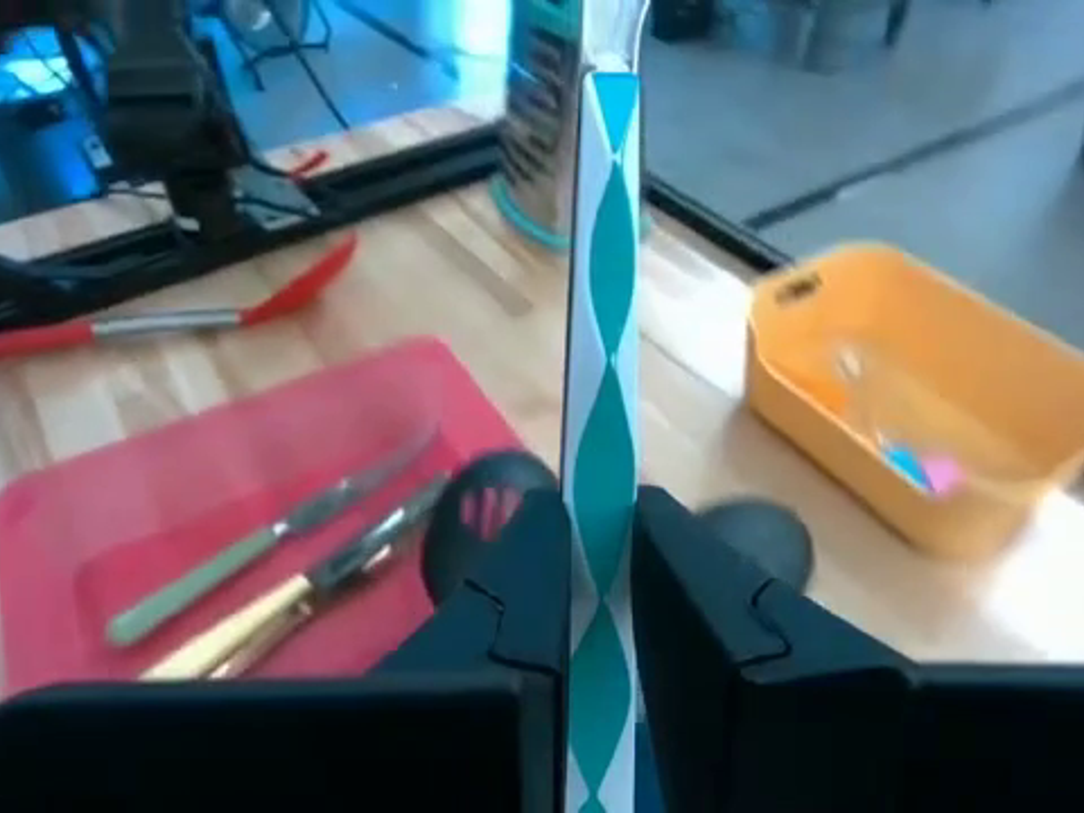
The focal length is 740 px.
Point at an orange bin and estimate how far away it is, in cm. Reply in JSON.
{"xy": [895, 362], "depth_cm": 52.9}
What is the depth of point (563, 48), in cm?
55.3
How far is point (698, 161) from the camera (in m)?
2.564
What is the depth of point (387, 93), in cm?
291.6
